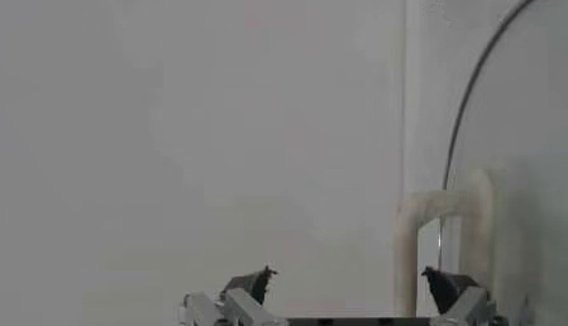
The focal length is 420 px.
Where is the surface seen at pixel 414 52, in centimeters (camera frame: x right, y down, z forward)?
(14.7, -12.4, 46.0)

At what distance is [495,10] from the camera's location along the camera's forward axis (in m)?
0.249

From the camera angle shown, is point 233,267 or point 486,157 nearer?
point 486,157

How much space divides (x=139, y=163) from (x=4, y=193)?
0.497 ft

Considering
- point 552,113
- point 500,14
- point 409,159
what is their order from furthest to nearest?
point 409,159 → point 500,14 → point 552,113

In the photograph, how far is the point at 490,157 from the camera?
0.251 metres

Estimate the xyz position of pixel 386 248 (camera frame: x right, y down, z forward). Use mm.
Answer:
(131, 109, 515)

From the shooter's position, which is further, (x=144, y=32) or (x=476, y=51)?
(x=144, y=32)

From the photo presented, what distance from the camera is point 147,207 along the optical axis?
0.513m

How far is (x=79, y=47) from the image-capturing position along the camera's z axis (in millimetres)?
507

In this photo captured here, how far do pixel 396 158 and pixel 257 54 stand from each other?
0.215 metres

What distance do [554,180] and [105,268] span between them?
0.486 metres

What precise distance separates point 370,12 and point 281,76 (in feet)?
0.451

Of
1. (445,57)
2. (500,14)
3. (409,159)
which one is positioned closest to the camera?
(500,14)

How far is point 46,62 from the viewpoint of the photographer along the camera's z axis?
0.505 meters

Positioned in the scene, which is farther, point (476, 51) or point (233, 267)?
point (233, 267)

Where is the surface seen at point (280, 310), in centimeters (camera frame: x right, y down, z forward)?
(-0.4, 18.4, 51.5)

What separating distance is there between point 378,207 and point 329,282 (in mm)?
113

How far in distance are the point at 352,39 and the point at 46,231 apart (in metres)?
0.429

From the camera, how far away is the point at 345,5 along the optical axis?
517 mm

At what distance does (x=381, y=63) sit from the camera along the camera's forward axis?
0.519m

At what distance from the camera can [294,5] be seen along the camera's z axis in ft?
1.698

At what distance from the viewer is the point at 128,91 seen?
510 mm
